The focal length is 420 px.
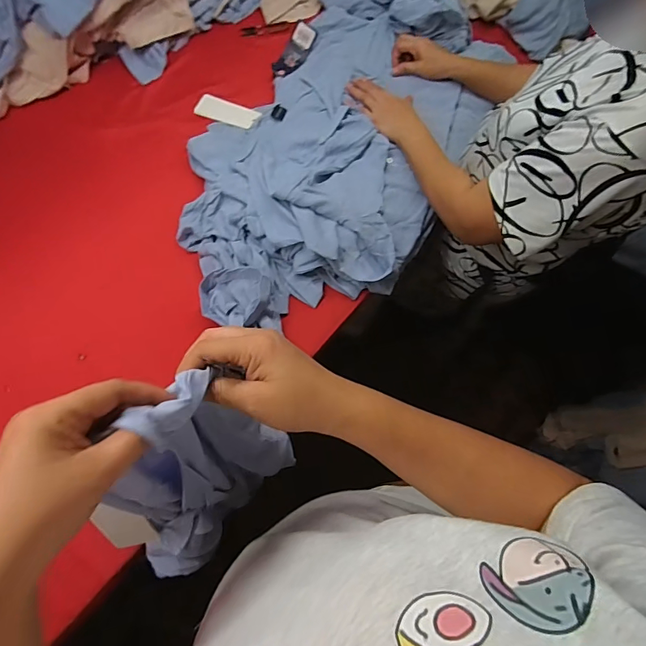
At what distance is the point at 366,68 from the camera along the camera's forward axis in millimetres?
800

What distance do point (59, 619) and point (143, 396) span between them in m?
0.433

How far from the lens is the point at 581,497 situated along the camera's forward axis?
0.320 meters

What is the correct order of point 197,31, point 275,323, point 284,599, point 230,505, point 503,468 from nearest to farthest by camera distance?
point 284,599
point 503,468
point 230,505
point 275,323
point 197,31

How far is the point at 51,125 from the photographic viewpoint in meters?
0.757

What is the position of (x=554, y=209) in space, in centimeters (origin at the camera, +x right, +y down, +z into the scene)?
(27.3, -13.4, 49.3)

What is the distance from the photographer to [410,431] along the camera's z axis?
34.5 centimetres

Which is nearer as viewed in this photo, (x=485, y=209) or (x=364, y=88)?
(x=485, y=209)

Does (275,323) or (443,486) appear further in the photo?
(275,323)

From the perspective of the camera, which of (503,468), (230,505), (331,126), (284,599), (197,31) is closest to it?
(284,599)

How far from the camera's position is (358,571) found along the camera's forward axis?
0.256 m

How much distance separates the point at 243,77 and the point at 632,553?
37.15 inches

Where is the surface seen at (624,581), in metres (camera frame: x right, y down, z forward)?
(0.163, 0.140, 0.226)

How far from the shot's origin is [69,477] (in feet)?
0.813

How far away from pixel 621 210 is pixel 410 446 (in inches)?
14.88

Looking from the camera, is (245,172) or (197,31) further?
(197,31)

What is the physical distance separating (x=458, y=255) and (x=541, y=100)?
0.312 m

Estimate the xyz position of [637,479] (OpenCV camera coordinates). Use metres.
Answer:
(0.678, 0.337, 0.899)

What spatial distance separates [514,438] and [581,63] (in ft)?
3.935

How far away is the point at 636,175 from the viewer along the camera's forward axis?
425mm

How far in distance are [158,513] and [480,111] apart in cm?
85.5

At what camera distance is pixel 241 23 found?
860 millimetres

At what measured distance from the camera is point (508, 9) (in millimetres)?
878
